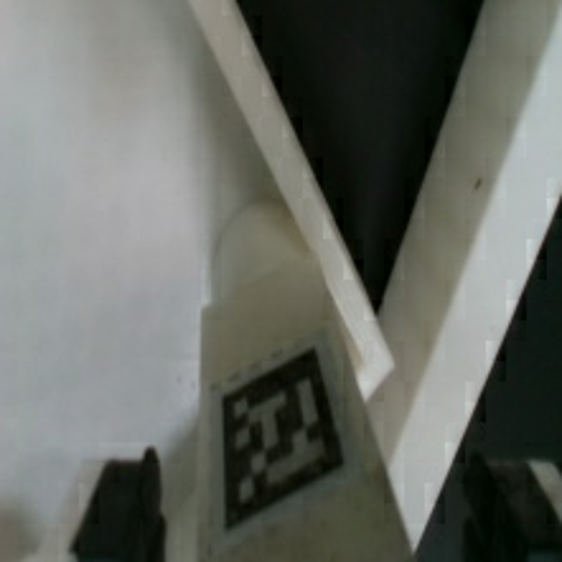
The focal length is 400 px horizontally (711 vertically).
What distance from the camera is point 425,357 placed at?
121 millimetres

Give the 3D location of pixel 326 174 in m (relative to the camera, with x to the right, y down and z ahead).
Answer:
(0.015, -0.019, 0.128)

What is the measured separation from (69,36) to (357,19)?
0.257 ft

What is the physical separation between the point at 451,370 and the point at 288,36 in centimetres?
7.4

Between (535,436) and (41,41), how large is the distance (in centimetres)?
19.9

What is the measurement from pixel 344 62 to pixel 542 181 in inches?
2.25

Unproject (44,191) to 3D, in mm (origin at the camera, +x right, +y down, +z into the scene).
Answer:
(-66, -14, 114)

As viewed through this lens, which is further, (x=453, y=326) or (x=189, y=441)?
(x=189, y=441)

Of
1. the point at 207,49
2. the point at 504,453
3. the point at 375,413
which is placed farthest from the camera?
the point at 504,453

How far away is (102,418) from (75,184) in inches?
1.81

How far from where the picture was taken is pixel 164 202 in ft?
0.396

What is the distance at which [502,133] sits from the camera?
0.350 ft

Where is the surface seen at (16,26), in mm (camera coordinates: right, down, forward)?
(-67, -36, 102)

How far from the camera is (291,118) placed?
12.1 centimetres

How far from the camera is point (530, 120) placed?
103mm

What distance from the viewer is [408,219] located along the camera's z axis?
13.8cm

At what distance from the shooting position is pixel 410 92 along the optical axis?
0.412 ft

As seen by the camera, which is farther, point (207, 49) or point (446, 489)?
point (446, 489)

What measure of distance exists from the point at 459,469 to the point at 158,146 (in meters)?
0.141

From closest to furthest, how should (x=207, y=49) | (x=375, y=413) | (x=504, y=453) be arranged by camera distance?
1. (x=207, y=49)
2. (x=375, y=413)
3. (x=504, y=453)

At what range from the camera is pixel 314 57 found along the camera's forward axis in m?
0.118

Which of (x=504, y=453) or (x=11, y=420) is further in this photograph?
(x=504, y=453)

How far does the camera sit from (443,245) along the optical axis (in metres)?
0.121
